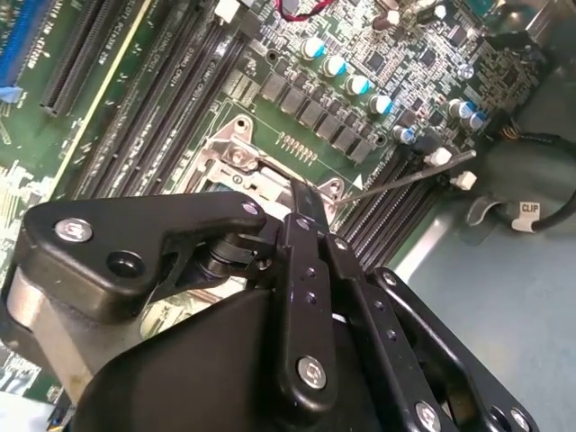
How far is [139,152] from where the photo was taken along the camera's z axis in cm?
15.5

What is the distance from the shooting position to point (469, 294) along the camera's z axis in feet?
0.552

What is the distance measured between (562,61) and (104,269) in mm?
220

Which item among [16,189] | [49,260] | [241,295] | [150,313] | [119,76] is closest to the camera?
[49,260]

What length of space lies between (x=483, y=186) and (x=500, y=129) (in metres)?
0.031

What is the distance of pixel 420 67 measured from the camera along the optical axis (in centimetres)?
16.9

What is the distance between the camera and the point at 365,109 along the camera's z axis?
6.72 inches

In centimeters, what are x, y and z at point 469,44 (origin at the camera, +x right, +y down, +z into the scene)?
(8.7, -8.2, 16.9)

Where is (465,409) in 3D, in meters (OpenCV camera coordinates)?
(0.042, 0.046, 0.083)

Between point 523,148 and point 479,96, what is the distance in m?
0.034

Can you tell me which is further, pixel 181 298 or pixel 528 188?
pixel 181 298

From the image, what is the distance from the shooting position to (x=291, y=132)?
0.551 feet

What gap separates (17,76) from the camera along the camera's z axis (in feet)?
0.454

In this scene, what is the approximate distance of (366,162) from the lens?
0.594 ft

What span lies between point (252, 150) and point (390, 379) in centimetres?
11.8

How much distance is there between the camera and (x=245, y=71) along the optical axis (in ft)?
0.507

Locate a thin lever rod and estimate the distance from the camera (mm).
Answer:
(405,179), 178 mm

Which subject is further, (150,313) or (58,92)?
(150,313)
